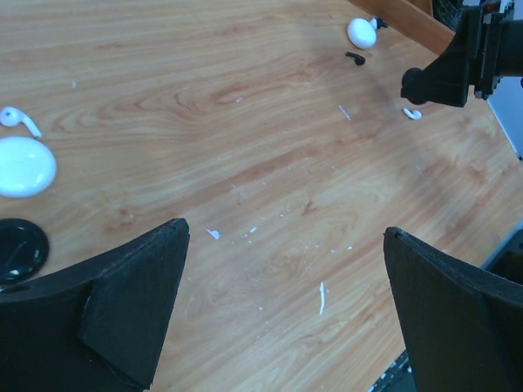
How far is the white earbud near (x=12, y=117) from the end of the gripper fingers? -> ~26.6 cm
